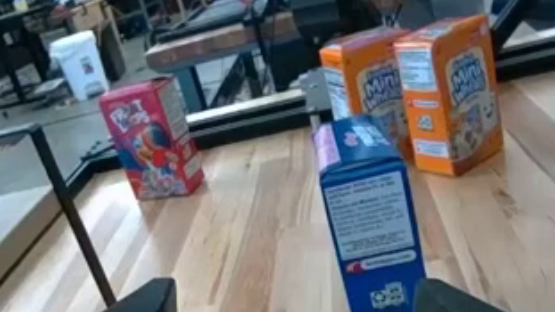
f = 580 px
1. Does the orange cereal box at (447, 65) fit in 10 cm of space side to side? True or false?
True.
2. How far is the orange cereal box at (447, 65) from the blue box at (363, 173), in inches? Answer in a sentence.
The direct distance between the orange cereal box at (447, 65) and the blue box at (363, 173) works out to 9.6 in.
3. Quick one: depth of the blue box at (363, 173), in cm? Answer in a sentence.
The distance from the camera to the blue box at (363, 173) is 27.4 cm.
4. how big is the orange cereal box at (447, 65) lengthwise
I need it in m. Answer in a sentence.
The span of the orange cereal box at (447, 65) along its longest direction is 0.127 m.
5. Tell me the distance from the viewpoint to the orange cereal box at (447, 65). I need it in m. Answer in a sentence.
The orange cereal box at (447, 65) appears at a camera distance of 0.470 m.
